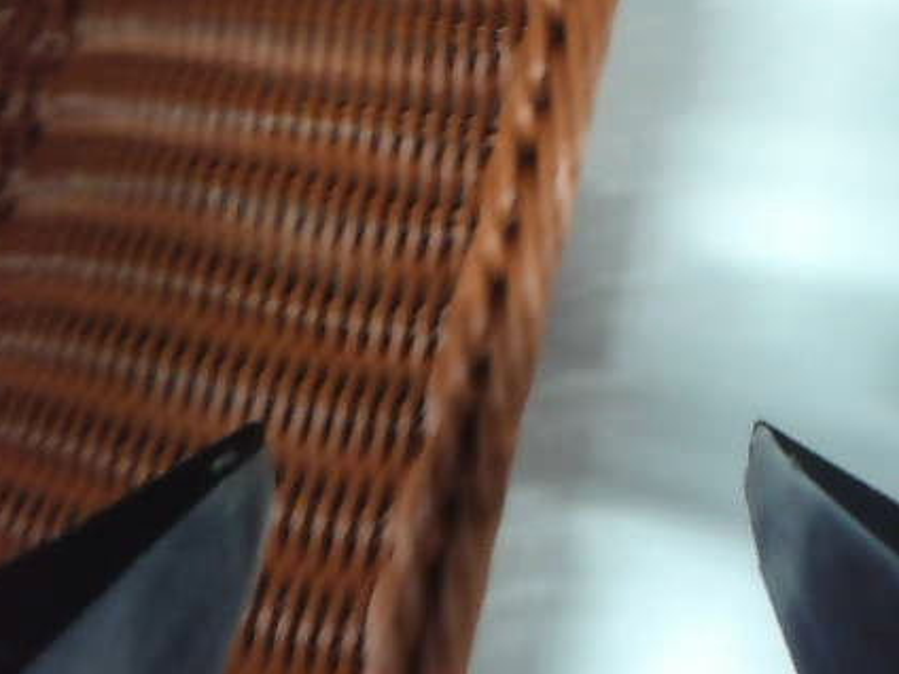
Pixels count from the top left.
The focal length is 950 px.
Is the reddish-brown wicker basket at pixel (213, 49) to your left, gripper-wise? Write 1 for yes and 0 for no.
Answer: 1
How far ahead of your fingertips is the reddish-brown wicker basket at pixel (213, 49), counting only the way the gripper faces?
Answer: About 12.7 cm along the axis.
